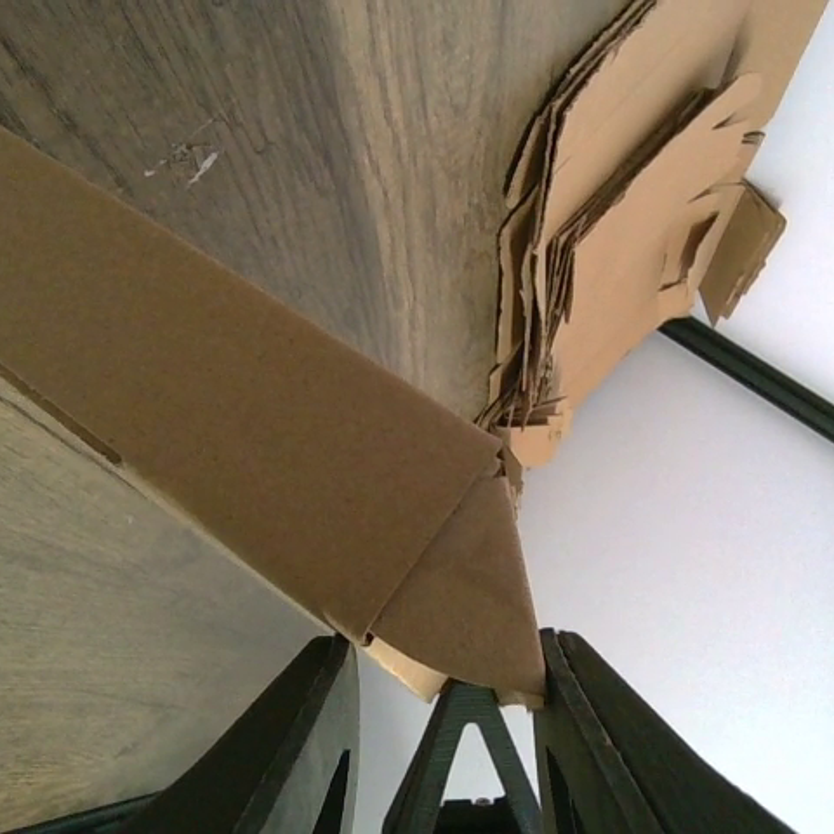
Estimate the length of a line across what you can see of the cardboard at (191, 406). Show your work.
Actual size ≈ 3.3 cm
Edge pixels: (137, 484), (270, 297)
Apparent size = √((270 - 137)² + (484 - 297)²) = 229 px
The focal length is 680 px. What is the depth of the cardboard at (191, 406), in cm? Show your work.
Distance = focal length × actual size / apparent size = 680 × 3.3 / 229 = 9.8 cm
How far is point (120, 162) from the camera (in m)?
0.17
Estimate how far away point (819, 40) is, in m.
0.53
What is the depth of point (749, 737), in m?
0.73
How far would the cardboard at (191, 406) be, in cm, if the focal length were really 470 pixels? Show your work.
Distance = focal length × actual size / apparent size = 470 × 3.3 / 229 = 6.8 cm
